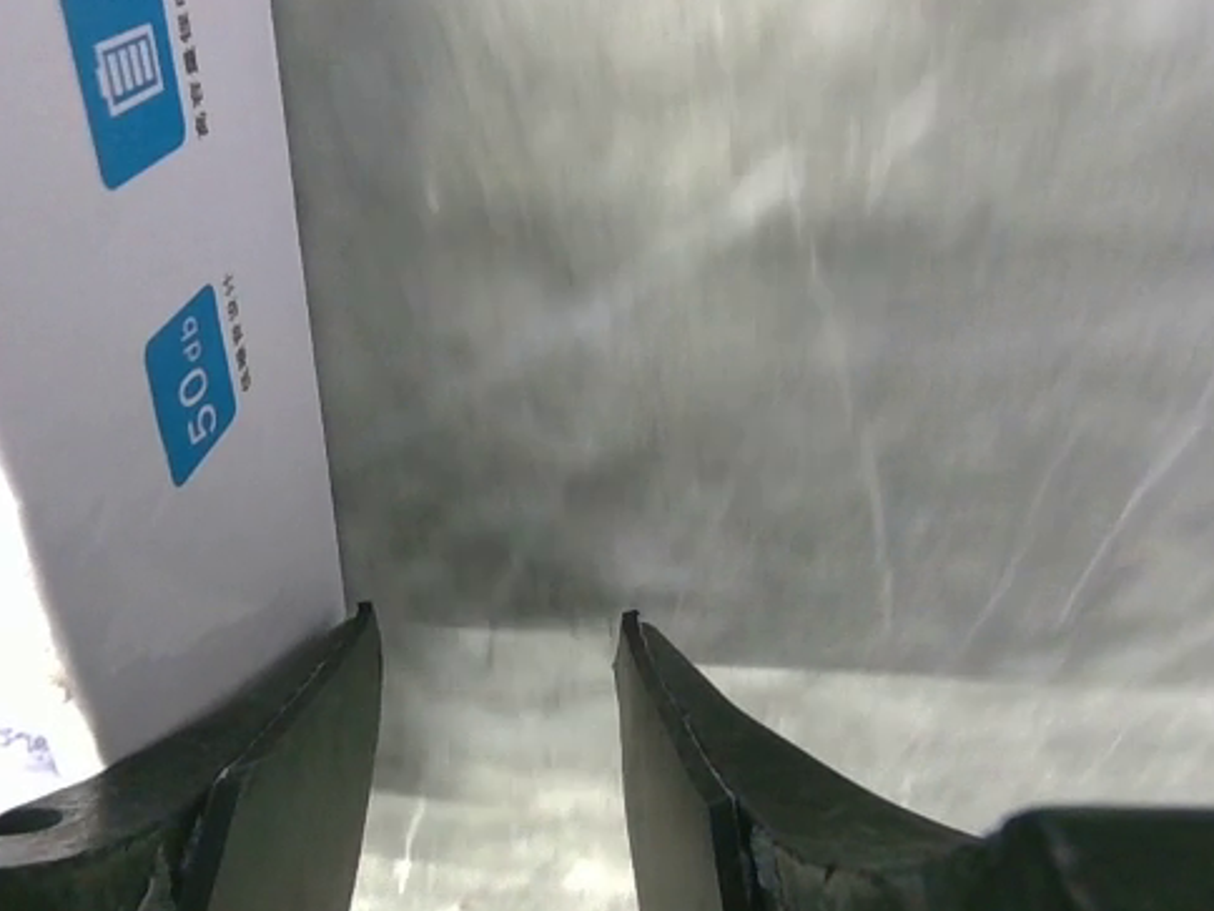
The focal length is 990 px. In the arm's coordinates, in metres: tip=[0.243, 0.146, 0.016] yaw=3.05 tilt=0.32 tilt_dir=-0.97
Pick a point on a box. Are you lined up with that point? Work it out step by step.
Box: pixel (16, 440)
Spot straight below the gripper: (501, 620)
Offset right in the image ≈ -0.031 m
Offset up in the image ≈ 0.057 m
Image right, in the arm's axes = (cos(yaw), sin(yaw)) = (cos(3.05), sin(3.05)) = (-0.996, 0.091)
Image up, in the arm's axes = (-sin(yaw), cos(yaw)) = (-0.091, -0.996)
Move = offset right × image right + offset up × image up = -0.031 × (-0.996, 0.091) + 0.057 × (-0.091, -0.996) = (0.026, -0.060) m
Goal = tip + move = (0.243, 0.146) + (0.026, -0.060) = (0.269, 0.086) m
Distance to move = √(0.026² + (-0.060)²) = 0.065 m
Lined up (within 0.02 m)? 0.065 ≥ 0.02, so no
